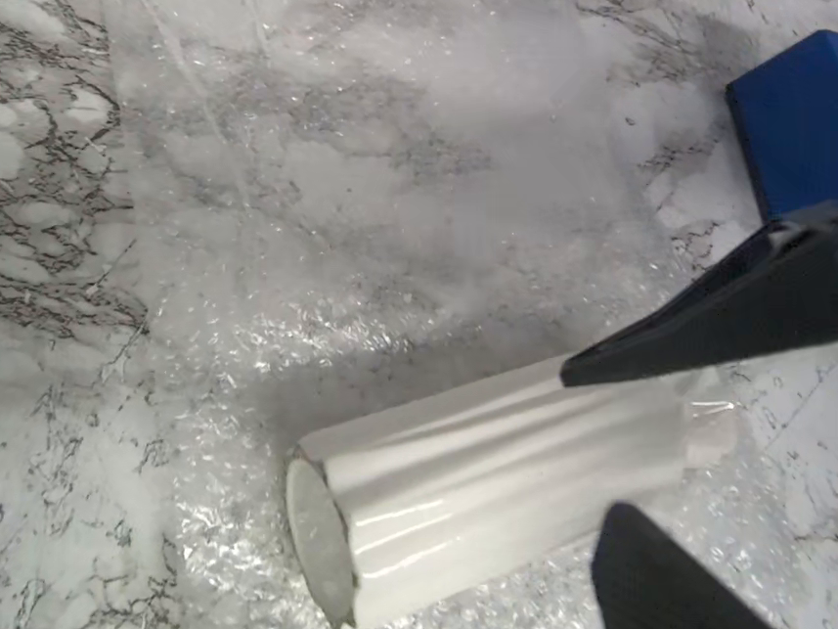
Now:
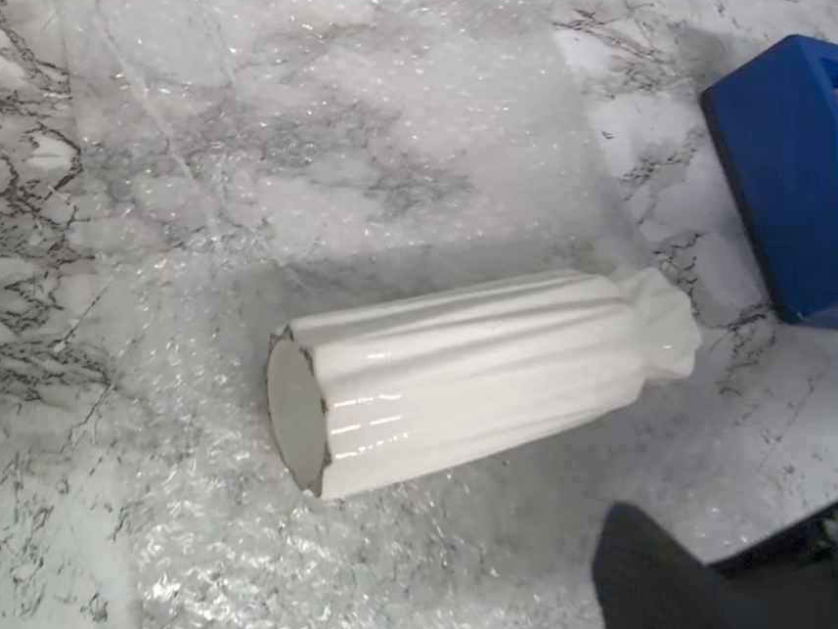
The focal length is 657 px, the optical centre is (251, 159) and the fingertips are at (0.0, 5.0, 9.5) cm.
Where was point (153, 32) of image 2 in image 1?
out of view
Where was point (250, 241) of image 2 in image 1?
[277, 202]
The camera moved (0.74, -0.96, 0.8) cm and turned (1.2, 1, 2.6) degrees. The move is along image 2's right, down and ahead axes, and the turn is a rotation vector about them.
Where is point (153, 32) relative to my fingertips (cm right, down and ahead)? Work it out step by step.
Match in image 1: out of view, so can't triangulate
Estimated depth ≈ 31.0 cm
Right of the camera ≈ -4.6 cm
Down from the camera ≈ -5.6 cm
From the fingertips = (right, down, depth) - fingertips = (-4.6, -5.6, 31.0) - (0.0, 5.0, 9.5) = (-4.6, -10.6, 21.5) cm
If I closed now, would that point be between the fingertips? no
